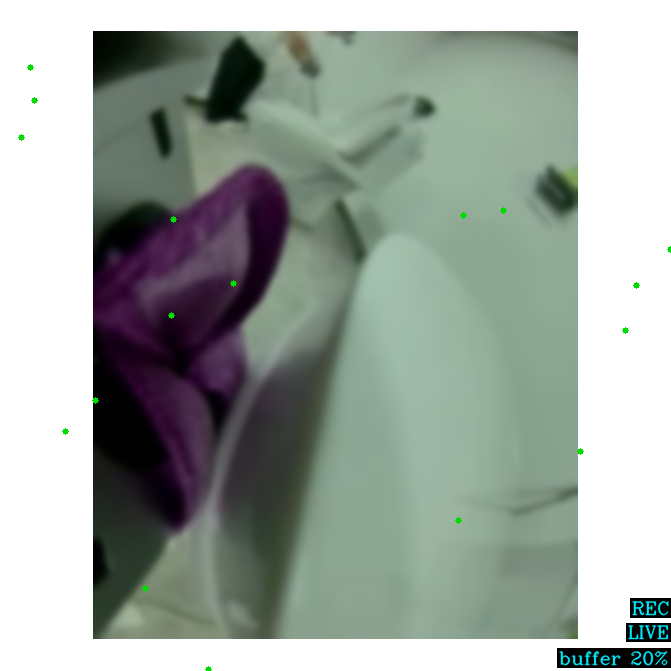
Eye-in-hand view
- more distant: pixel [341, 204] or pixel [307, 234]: pixel [341, 204]
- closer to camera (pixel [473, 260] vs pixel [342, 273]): pixel [473, 260]
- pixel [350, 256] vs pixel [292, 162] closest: pixel [292, 162]
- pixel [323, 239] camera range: 1046 millimetres
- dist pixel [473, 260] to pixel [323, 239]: 793 millimetres
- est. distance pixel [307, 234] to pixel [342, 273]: 288 millimetres
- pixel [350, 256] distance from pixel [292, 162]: 656 millimetres
